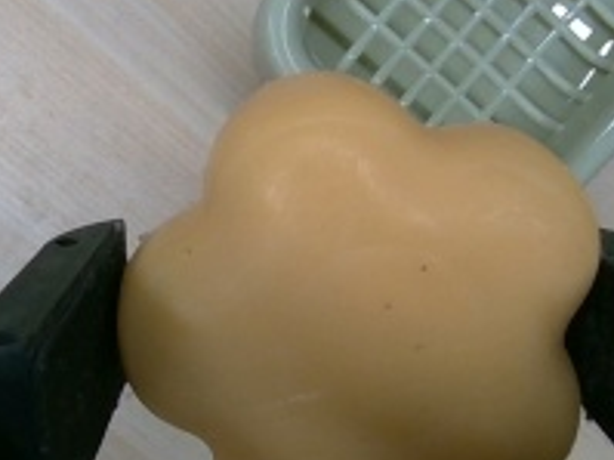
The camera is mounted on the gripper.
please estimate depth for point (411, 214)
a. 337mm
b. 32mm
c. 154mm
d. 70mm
d.
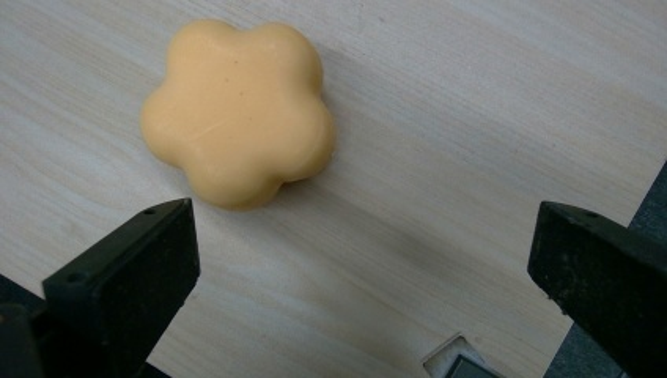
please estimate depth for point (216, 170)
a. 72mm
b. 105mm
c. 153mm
b.
